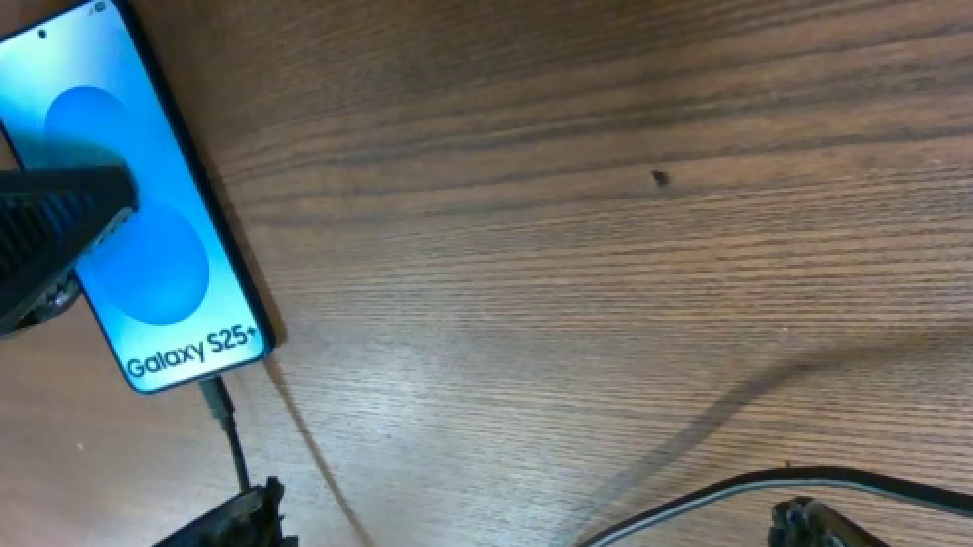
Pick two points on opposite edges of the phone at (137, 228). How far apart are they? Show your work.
Physical span ~ 16.1 cm
Edge pixels: (44, 21), (204, 376)
Apparent span = sqrt((204 - 44)**2 + (376 - 21)**2) = 389 px
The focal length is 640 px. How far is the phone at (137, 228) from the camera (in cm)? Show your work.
Depth = focal length * physical span / apparent span = 640 * 16.1 / 389 = 26.5 cm
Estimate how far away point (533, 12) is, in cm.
17.2
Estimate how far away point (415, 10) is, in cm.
19.0
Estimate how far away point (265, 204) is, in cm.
25.6
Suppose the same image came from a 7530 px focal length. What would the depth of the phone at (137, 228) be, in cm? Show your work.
Depth = focal length * physical span / apparent span = 7530 * 16.1 / 389 = 311.7 cm
